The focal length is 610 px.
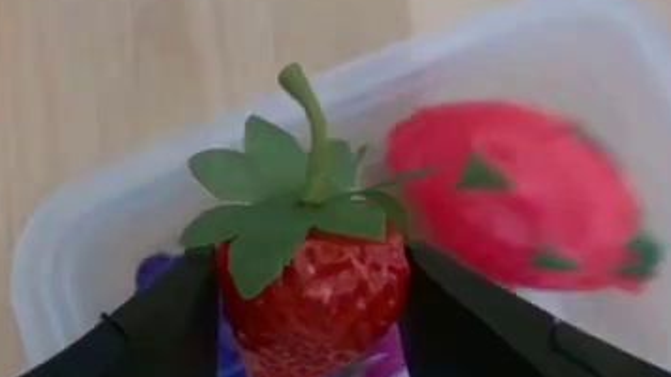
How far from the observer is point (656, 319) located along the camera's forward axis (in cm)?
21.2

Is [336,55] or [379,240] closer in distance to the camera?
[379,240]

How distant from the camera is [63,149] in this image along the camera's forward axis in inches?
7.11

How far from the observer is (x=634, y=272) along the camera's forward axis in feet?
0.56

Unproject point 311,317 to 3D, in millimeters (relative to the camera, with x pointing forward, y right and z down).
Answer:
(84, -4, 18)

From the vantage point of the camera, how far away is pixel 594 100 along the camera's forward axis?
218 millimetres

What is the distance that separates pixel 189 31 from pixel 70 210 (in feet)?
0.23

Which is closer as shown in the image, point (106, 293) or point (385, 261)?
point (385, 261)

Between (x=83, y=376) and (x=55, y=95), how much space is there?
0.15 metres

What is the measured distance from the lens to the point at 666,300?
21.4 centimetres

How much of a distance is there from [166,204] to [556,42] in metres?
0.14

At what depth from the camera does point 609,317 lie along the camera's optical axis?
0.21m

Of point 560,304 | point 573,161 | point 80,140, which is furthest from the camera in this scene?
point 560,304

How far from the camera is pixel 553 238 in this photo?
15.9cm

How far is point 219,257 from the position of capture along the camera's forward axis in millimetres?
92

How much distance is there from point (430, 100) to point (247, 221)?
0.13 m

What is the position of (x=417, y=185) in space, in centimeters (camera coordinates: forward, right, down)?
(16.7, 2.1, -0.1)

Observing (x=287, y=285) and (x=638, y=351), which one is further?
(x=638, y=351)

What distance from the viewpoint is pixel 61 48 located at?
7.24 inches

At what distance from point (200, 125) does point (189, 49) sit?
0.084 ft

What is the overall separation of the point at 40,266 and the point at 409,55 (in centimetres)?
13.6

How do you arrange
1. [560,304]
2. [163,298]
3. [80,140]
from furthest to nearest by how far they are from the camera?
[560,304] > [80,140] > [163,298]

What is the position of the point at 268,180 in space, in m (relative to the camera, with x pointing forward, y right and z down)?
(0.098, -0.011, -0.001)
